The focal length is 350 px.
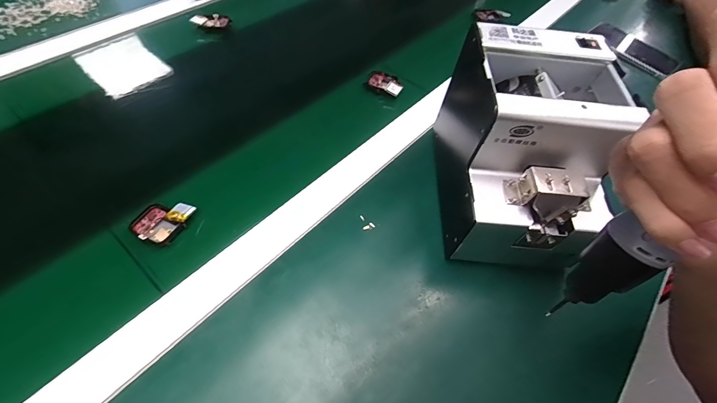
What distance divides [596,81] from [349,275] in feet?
0.97

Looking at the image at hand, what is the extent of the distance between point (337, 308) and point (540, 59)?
0.29 m

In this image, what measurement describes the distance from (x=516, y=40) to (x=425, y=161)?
0.518 ft

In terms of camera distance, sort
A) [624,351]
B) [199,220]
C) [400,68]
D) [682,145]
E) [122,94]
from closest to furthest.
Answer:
[682,145], [624,351], [199,220], [122,94], [400,68]

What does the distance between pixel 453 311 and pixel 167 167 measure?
0.72m

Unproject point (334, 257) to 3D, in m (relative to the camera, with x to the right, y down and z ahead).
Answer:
(-0.024, 0.055, 0.341)

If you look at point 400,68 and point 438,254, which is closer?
point 438,254

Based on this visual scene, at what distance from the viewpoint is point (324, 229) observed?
14.09 inches

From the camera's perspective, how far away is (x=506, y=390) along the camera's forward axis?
0.29m

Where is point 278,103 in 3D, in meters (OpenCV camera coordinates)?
(-0.171, -0.210, 0.744)

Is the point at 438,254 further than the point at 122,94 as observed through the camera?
No

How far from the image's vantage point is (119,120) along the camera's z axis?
2.360ft

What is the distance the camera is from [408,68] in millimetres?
862

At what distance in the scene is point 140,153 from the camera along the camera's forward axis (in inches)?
29.95

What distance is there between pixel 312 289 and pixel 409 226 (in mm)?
120

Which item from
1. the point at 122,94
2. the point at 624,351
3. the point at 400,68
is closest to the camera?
the point at 624,351

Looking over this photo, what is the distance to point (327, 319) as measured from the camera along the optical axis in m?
0.31

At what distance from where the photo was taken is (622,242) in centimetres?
18.2

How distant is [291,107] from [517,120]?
1.854ft

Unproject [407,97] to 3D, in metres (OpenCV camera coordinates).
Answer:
(0.071, -0.148, 0.498)

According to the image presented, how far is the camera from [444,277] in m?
0.34

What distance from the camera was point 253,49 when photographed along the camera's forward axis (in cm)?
69.6
